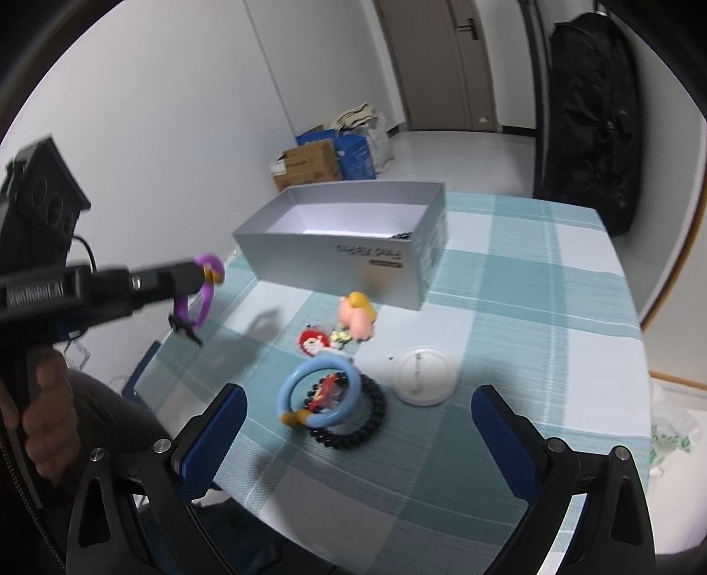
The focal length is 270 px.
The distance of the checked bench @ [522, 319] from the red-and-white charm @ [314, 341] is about 15 cm.
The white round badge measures 4 cm across.
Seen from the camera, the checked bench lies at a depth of 17 cm.
